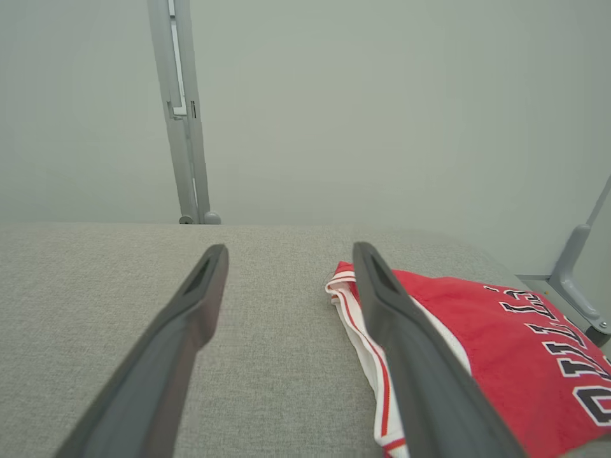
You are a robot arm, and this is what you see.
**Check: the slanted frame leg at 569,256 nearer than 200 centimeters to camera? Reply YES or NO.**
YES.

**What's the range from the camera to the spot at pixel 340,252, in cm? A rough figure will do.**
Around 39 centimeters.

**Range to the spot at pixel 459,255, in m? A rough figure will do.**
The camera is 0.42 meters from the spot at pixel 459,255.

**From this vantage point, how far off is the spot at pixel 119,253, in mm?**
Depth: 352 millimeters.

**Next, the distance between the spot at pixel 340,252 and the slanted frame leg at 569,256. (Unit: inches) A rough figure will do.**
33 inches

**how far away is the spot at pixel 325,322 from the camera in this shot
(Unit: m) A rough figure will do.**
0.28 meters, roughly.

